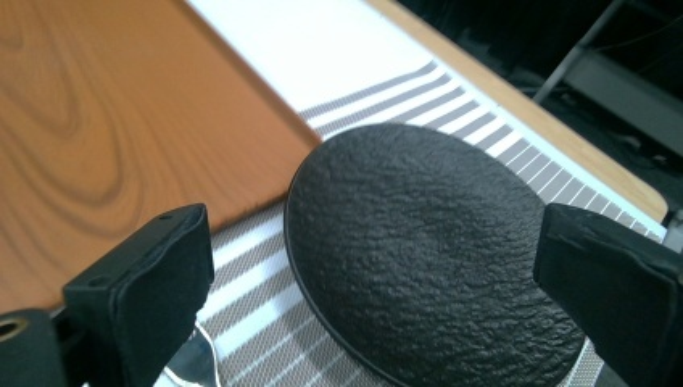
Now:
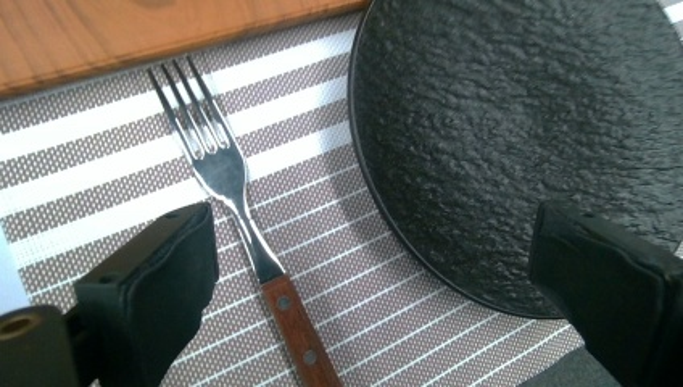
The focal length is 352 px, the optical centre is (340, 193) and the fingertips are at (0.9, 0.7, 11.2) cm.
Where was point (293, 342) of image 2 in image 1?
out of view
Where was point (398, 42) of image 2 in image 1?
[317, 213]
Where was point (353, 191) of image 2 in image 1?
[316, 340]
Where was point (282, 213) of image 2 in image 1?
[256, 382]
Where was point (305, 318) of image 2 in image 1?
out of view
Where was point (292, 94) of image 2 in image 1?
[243, 275]
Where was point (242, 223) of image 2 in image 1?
out of view
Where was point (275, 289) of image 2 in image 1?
out of view
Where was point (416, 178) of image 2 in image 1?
[364, 310]
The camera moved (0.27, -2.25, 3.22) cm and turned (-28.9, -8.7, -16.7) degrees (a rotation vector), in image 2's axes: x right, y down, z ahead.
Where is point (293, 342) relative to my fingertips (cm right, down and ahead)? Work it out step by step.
In image 1: out of view, so can't triangulate
Estimated depth: about 15.4 cm
Right of the camera = (x - centre x) * depth / focal length = (293 - 340) * 15.4 / 352 = -2.1 cm
Down from the camera = (y - centre y) * depth / focal length = (342 - 193) * 15.4 / 352 = 6.5 cm
From the fingertips = (right, down, depth) - fingertips = (-2.1, 6.5, 15.4) - (0.9, 0.7, 11.2) = (-3.0, 5.8, 4.2) cm
Between the fingers? no
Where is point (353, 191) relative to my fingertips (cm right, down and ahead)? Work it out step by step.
In image 1: (316, 340)
Lens distortion: small
Corrected for the turn = (316, 340) rotated by (28.9, 8.7, 16.7) degrees = (357, 152)
Parallax in y = 152 - 191 = -39 px
Pixels from centre = 152 - 193 = -41 px
Depth = (focal length * move down - pixels from centre * move ahead) / parallax = (352 * (-2.25) - (-41) * 3.22) / (-39) = (-792 - (-132.02)) / (-39) = -659.98 / (-39) = 16.9 cm
Right of the camera = (x - centre x) * depth / focal length = (353 - 340) * 16.9 / 352 = 0.6 cm
Down from the camera = (y - centre y) * depth / focal length = (191 - 193) * 16.9 / 352 = -0.1 cm
From the fingertips = (right, down, depth) - fingertips = (0.6, -0.1, 16.9) - (0.9, 0.7, 11.2) = (-0.3, -0.8, 5.7) cm
Between the fingers? no
